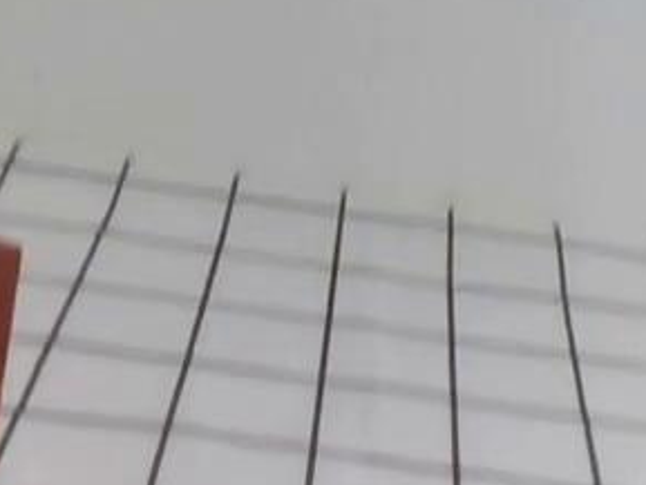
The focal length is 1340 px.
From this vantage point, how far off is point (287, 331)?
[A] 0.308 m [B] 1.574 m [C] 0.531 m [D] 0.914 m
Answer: [C] 0.531 m
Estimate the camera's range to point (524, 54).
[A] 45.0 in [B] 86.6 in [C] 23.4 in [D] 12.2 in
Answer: [C] 23.4 in
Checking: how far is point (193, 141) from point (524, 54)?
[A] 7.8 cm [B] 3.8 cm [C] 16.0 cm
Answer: [C] 16.0 cm
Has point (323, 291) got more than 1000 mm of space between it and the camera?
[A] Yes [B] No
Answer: [B] No
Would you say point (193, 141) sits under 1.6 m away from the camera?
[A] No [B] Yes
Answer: [B] Yes
